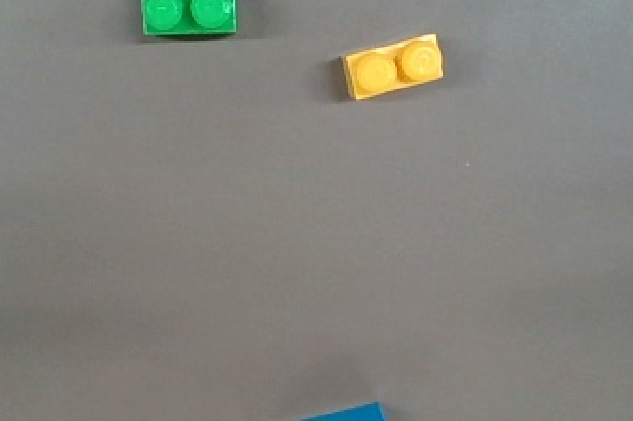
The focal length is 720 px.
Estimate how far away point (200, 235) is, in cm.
55.7
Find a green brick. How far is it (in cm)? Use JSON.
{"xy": [177, 10], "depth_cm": 47.0}
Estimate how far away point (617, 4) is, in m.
0.52
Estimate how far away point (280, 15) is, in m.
0.52
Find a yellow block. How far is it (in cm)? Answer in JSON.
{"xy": [384, 69], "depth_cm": 48.5}
